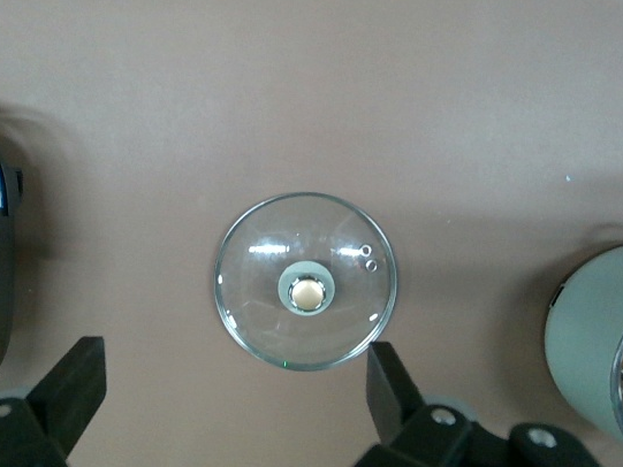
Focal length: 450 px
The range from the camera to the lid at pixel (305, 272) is 54.8 cm.
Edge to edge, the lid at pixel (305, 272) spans 23.7 cm.
